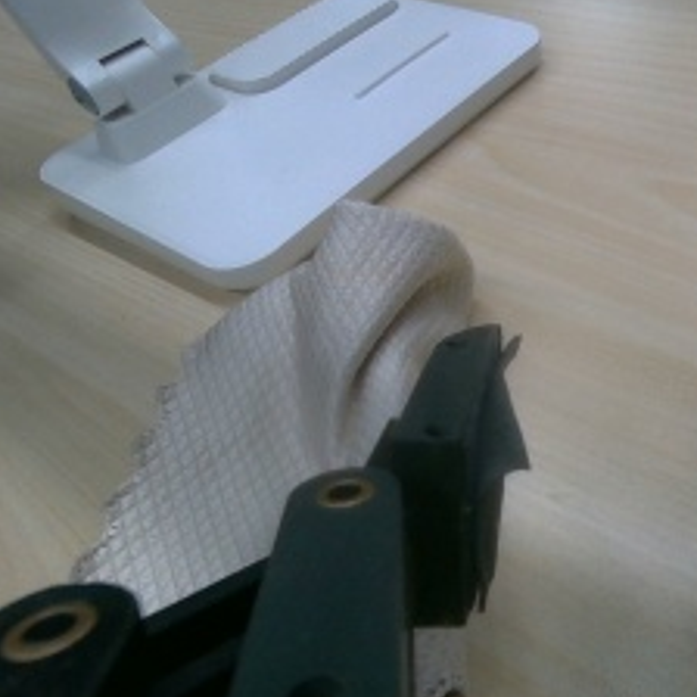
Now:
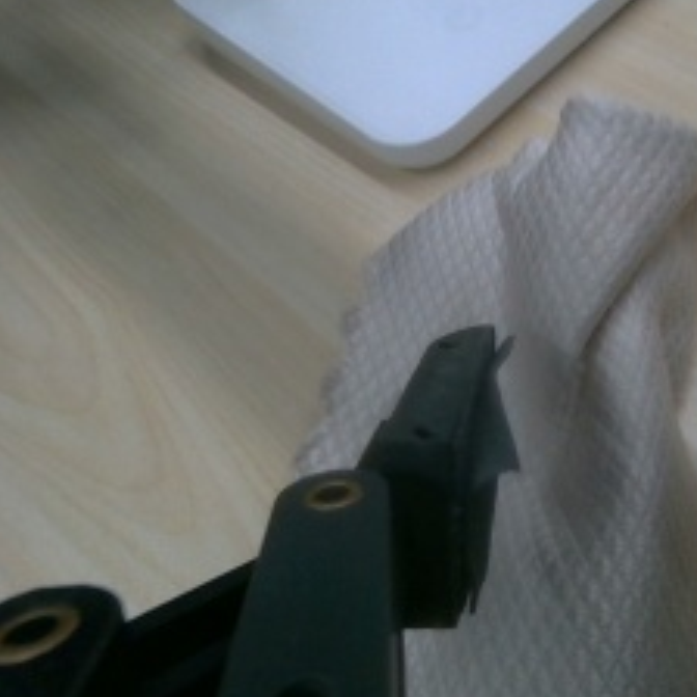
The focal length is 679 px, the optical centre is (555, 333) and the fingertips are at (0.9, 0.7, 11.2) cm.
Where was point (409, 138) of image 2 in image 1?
[236, 263]
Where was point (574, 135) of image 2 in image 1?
[336, 229]
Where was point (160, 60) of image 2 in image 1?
[27, 231]
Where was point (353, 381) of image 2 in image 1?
[166, 438]
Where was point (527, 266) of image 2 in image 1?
[306, 327]
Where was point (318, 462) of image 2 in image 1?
[129, 508]
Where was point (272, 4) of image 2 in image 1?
[129, 175]
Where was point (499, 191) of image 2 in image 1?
[292, 282]
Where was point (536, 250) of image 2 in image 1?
[312, 314]
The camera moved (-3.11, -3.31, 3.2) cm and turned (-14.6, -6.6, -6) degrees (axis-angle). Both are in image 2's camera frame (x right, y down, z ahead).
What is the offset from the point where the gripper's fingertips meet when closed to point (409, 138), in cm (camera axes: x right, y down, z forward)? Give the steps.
Same point in image 1: (236, 263)
Lens distortion: small
Without the rotation = (236, 263) rotated by (14.6, 6.6, 6) degrees = (328, 57)
Parallax in x = 328 − 409 = -81 px
Pixels from centre = 328 − 555 = -227 px
Depth = (focal length × move right − pixels from centre × move ahead) / parallax = (679 × (-3.11) − (-227) × 3.2) / (-81) = (-2111.69 − (-726.4)) / (-81) = -1385.29 / (-81) = 17.1 cm
Right of the camera = (x − centre x) × depth / focal length = (409 − 555) × 17.1 / 679 = -3.7 cm
Down from the camera = (y − centre y) × depth / focal length = (138 − 333) × 17.1 / 679 = -4.9 cm
From the fingertips = (right, down, depth) − fingertips = (-3.7, -4.9, 17.1) − (0.9, 0.7, 11.2) = (-4.6, -5.6, 5.9) cm
Would the fingertips close on that exact spot? no
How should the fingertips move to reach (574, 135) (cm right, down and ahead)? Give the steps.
Same point in image 1: (336, 229)
Lens distortion: small
Without the rotation = (336, 229) rotated by (14.6, 6.6, 6) degrees = (428, 27)
Parallax in x = 428 − 574 = -146 px
Pixels from centre = 428 − 555 = -127 px
Depth = (focal length × move right − pixels from centre × move ahead) / parallax = (679 × (-3.11) − (-127) × 3.2) / (-146) = (-2111.69 − (-406.4)) / (-146) = -1705.29 / (-146) = 11.7 cm
Right of the camera = (x − centre x) × depth / focal length = (574 − 555) × 11.7 / 679 = 0.3 cm
Down from the camera = (y − centre y) × depth / focal length = (135 − 333) × 11.7 / 679 = -3.4 cm
From the fingertips = (right, down, depth) − fingertips = (0.3, -3.4, 11.7) − (0.9, 0.7, 11.2) = (-0.6, -4.1, 0.5) cm
Would the fingertips close on that exact spot? no
